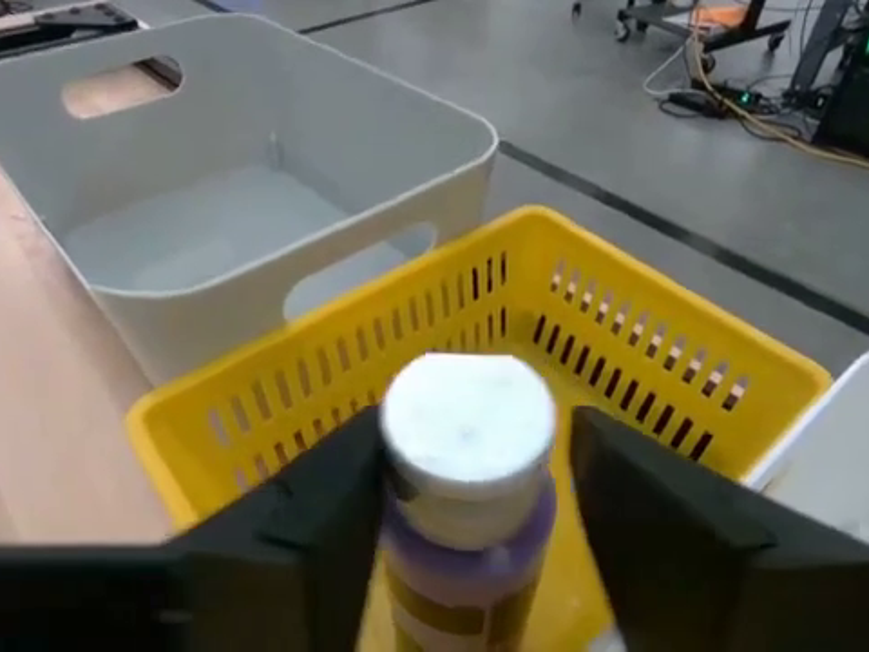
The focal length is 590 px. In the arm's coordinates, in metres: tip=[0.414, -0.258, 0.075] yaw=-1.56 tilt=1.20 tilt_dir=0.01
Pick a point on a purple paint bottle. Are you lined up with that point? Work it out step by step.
Purple paint bottle: pixel (466, 475)
Where the gripper would land, going straight down: (482, 427)
Error right in the image ≈ -0.005 m
Error up in the image ≈ -0.022 m
Image right, in the arm's axes = (cos(yaw), sin(yaw)) = (cos(-1.56), sin(-1.56)) = (0.011, -1.000)
Image up, in the arm's axes = (-sin(yaw), cos(yaw)) = (1.000, 0.011)
Move = error right · image right + error up · image up = -0.005 · (0.011, -1.000) + (-0.022) · (1.000, 0.011) = (-0.022, 0.005) m
Target = tip + move = (0.414, -0.258) + (-0.022, 0.005) = (0.392, -0.253) m
Length of the move = √((-0.022)² + 0.005²) = 0.023 m
Lined up (within 0.02 m)? 0.023 ≥ 0.02, so no
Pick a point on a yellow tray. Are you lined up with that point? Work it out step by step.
Yellow tray: pixel (661, 388)
Where the gripper would land, going straight down: (482, 427)
Error right in the image ≈ 0.067 m
Error up in the image ≈ 0.062 m
Image right, in the arm's axes = (cos(yaw), sin(yaw)) = (cos(-1.56), sin(-1.56)) = (0.011, -1.000)
Image up, in the arm's axes = (-sin(yaw), cos(yaw)) = (1.000, 0.011)
Move = error right · image right + error up · image up = 0.067 · (0.011, -1.000) + 0.062 · (1.000, 0.011) = (0.063, -0.066) m
Target = tip + move = (0.414, -0.258) + (0.063, -0.066) = (0.477, -0.324) m
Length of the move = √(0.063² + (-0.066)²) = 0.091 m
Lined up (within 0.02 m)? 0.091 ≥ 0.02, so no
